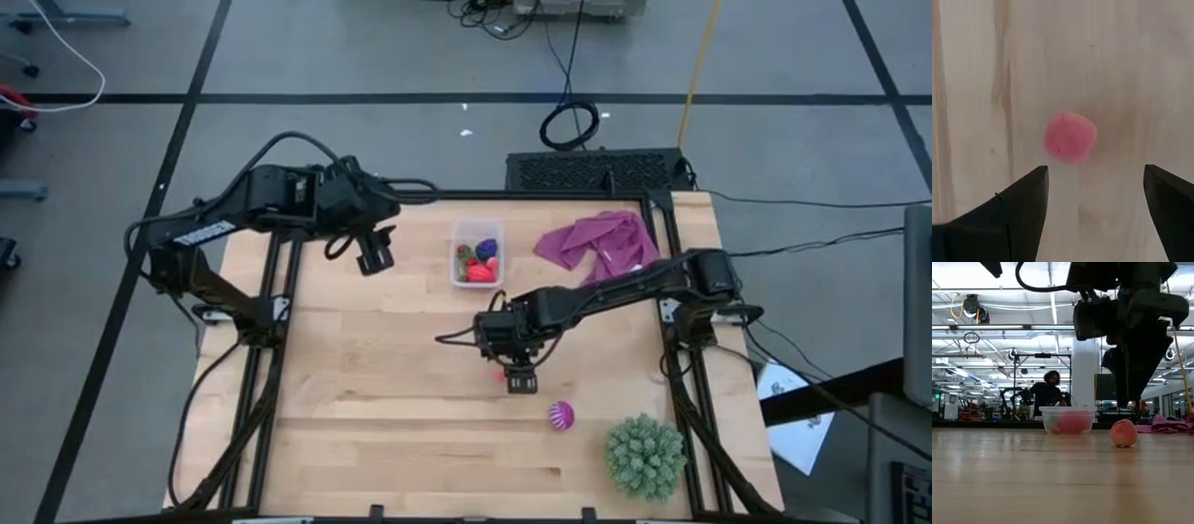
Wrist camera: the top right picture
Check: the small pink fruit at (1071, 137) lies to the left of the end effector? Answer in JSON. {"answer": true}
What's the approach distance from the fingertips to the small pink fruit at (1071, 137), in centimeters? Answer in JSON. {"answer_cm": 3.9}
